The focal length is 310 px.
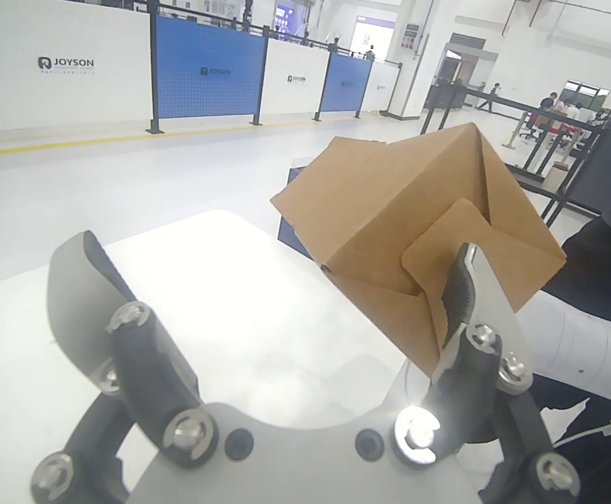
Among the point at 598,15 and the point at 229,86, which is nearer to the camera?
the point at 229,86

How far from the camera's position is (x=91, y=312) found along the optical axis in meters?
0.078

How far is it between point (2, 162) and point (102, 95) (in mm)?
1010

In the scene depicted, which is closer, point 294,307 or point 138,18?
point 294,307

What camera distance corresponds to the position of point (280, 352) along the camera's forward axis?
0.515m

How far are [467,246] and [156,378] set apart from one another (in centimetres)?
10.9

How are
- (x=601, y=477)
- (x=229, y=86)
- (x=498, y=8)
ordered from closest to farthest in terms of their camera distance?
(x=601, y=477) < (x=229, y=86) < (x=498, y=8)

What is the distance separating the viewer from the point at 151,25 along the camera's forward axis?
2618 mm

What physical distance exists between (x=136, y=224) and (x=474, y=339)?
6.860 feet

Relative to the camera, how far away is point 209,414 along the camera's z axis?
6.5 cm

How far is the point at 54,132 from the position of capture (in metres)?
2.601

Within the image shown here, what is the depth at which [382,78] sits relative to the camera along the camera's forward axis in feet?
17.659

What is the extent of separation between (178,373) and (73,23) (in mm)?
3348

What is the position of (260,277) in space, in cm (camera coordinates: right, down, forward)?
(-9.5, 5.3, 65.4)

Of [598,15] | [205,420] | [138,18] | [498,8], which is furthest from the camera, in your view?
[498,8]

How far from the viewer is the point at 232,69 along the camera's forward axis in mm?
3393

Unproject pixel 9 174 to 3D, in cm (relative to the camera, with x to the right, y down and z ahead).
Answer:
(-204.6, -52.9, 201.4)

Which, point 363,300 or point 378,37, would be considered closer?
point 363,300

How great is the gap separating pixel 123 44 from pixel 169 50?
435mm

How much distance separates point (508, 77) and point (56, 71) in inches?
300.60

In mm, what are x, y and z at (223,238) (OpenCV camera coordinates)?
(-195, -34, 741)

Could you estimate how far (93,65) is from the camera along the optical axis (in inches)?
97.46

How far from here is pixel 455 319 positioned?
0.102 m
